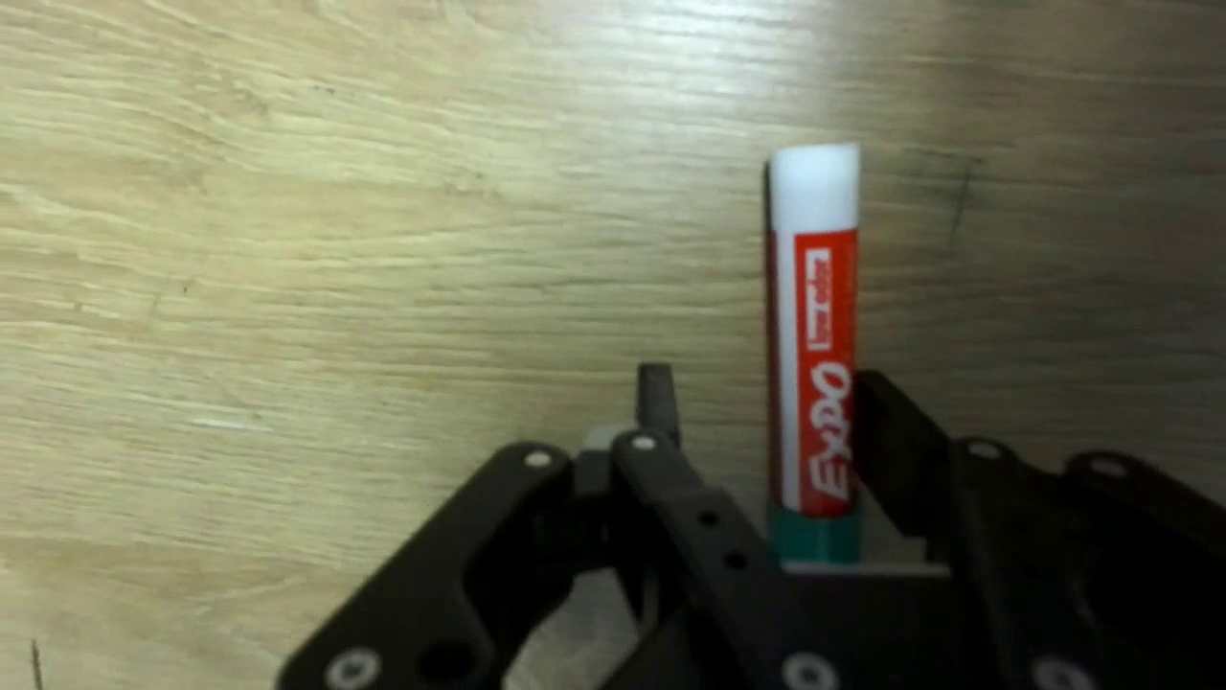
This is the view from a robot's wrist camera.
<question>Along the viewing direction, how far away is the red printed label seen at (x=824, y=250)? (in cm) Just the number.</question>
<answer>15</answer>
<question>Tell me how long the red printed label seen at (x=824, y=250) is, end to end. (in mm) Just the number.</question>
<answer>68</answer>
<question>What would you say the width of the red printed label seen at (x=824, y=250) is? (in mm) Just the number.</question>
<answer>13</answer>
